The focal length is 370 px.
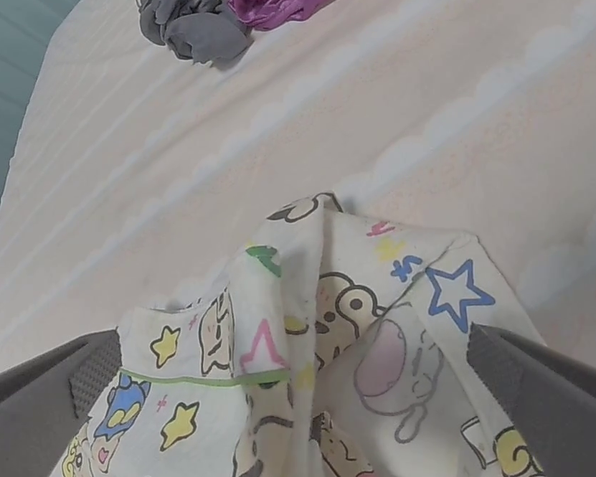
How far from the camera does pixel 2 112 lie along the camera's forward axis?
4.799 feet

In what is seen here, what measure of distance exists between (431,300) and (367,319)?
26mm

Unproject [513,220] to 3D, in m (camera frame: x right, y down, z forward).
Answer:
(0.081, -0.004, 0.129)

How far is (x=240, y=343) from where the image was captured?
0.12 metres

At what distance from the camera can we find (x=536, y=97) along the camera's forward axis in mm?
132

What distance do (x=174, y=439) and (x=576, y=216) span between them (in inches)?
6.71

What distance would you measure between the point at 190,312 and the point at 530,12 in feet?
0.73

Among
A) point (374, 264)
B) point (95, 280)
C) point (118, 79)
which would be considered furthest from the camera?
point (118, 79)

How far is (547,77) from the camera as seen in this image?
13.0 centimetres

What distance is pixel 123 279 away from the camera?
0.26 metres

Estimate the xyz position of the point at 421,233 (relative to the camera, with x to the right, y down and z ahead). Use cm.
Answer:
(5.0, -0.1, 14.7)

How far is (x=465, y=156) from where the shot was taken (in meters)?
0.14

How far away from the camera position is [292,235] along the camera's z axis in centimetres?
14.9

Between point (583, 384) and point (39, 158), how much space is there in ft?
2.21

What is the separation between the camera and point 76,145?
41.8 centimetres

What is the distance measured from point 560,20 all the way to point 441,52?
6.0 centimetres

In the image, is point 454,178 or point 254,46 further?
point 254,46

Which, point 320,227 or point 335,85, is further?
point 335,85

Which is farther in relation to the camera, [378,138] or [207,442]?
[378,138]

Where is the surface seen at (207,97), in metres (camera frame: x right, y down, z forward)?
(-0.070, -0.107, 0.267)

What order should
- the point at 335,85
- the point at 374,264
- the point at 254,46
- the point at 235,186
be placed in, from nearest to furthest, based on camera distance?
1. the point at 374,264
2. the point at 335,85
3. the point at 235,186
4. the point at 254,46

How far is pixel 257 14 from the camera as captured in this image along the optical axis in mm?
246

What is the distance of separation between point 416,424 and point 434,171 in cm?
10.0
